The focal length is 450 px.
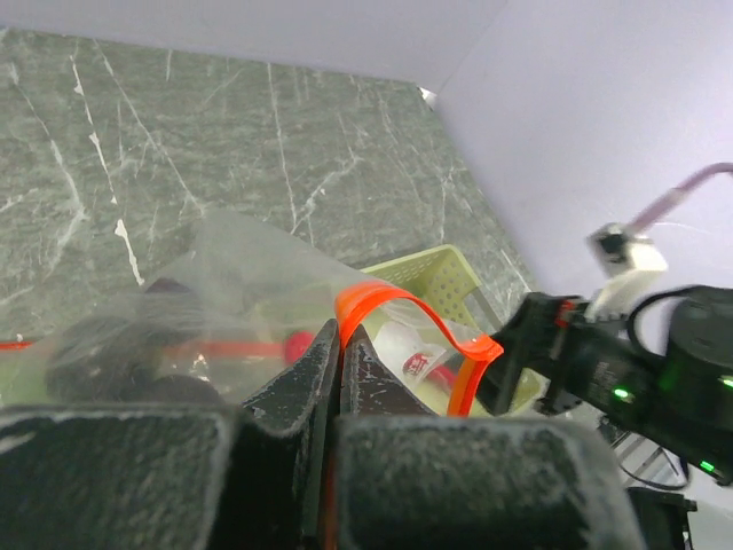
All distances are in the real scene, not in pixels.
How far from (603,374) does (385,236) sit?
1.215ft

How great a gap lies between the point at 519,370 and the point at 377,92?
63.8 centimetres

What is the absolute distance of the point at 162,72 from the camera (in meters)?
0.58

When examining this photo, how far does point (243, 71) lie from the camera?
2.168 ft

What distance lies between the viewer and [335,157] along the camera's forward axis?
667mm

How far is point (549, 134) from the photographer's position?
75.6 cm

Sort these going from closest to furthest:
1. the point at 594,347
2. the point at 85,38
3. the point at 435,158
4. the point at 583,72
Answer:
the point at 594,347 < the point at 85,38 < the point at 583,72 < the point at 435,158

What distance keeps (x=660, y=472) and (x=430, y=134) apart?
669 mm

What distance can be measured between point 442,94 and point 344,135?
327 millimetres

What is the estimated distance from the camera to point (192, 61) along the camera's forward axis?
61.9 centimetres

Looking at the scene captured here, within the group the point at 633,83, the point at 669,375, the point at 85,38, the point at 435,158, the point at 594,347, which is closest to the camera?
the point at 669,375

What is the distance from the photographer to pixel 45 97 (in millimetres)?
480

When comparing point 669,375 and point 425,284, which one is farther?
point 425,284

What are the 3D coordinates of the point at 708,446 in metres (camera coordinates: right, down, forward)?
(0.210, 0.103, 0.271)

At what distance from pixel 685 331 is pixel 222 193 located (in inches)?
18.55

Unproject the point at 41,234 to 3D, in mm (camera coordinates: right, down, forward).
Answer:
(-300, -41, 410)

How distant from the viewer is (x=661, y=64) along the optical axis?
616 mm

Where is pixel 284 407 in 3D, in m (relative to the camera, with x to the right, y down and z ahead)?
(-0.014, 0.023, 0.080)

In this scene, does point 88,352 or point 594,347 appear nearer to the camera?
point 594,347

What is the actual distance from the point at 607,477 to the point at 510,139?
860 millimetres

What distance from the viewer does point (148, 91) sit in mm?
555

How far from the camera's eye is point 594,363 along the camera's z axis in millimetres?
324
